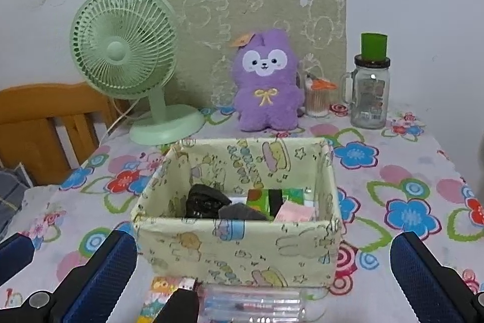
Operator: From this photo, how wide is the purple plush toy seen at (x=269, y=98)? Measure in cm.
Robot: 12.5 centimetres
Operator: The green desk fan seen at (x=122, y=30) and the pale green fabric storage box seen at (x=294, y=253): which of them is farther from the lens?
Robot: the green desk fan
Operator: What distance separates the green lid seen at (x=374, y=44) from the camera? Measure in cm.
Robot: 52.2 centimetres
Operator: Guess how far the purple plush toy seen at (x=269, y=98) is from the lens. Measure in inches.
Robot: 23.2 inches
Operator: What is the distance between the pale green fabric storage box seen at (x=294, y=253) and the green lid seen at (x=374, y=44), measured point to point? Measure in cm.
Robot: 42.6 centimetres
